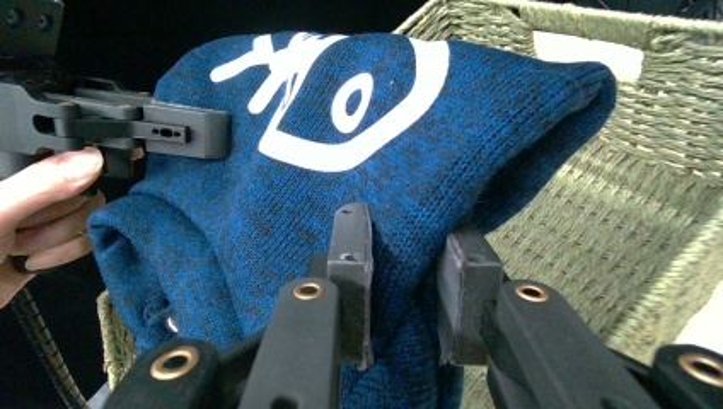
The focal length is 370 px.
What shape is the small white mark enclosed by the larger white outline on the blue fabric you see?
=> An oval ring
Which one is more in the foreground, the basket wall located at (x=648, y=205) or the surface at (x=185, y=212)?
=> surface at (x=185, y=212)
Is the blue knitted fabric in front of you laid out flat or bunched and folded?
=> The blue fabric is bunched and folded.
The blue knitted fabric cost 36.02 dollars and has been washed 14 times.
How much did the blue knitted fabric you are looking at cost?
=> 36.02 dollars
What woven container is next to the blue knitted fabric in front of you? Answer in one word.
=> Basket
Any idea how far the surface at (x=399, y=224) is from the basket wall located at (x=648, y=205)? Answer in cm. Round it. Digits only.
=> 26
